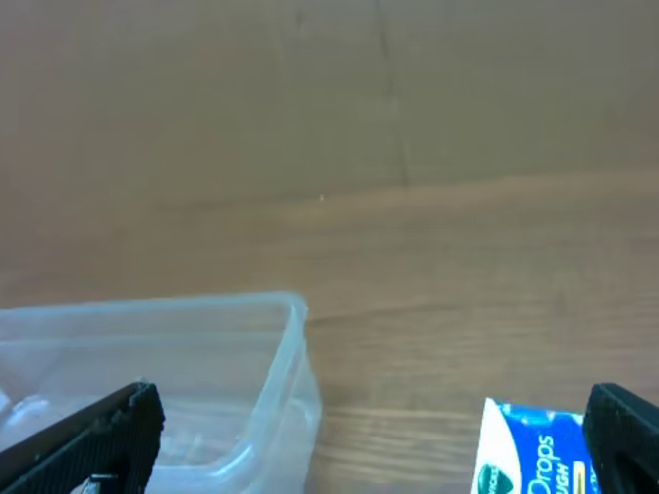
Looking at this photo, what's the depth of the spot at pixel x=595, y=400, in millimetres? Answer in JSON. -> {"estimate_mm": 86}
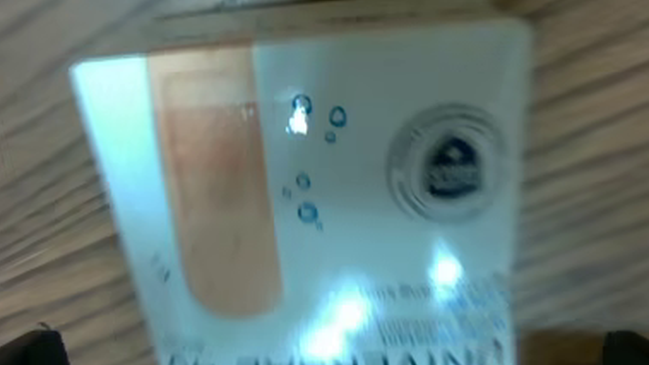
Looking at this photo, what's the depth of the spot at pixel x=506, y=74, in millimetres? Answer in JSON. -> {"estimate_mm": 93}
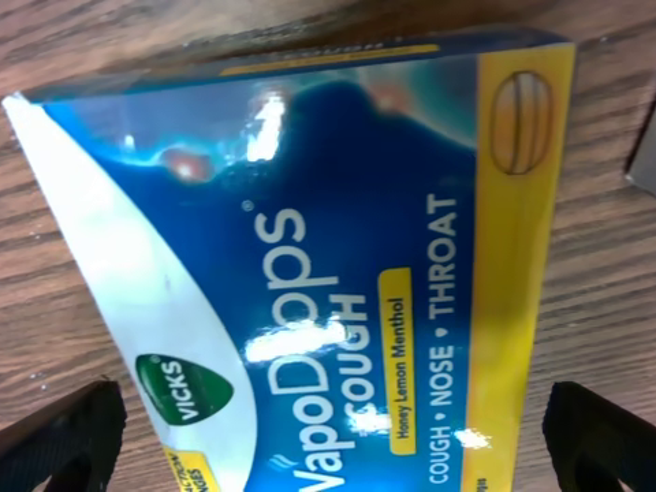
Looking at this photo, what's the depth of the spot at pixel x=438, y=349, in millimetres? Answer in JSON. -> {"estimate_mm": 81}
